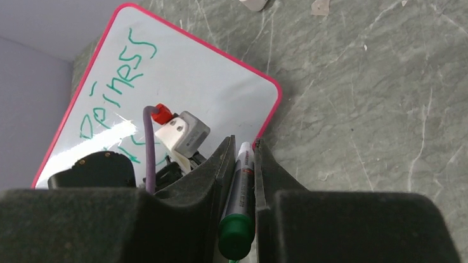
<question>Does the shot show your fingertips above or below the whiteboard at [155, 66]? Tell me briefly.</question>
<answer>In the shot, the fingertips are below the whiteboard at [155, 66].</answer>
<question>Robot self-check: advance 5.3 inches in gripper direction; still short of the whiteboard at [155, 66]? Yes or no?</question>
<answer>Yes</answer>
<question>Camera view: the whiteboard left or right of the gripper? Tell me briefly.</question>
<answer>Left.</answer>
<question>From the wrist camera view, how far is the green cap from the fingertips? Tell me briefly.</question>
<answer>About 2.9 inches straight-line.</answer>
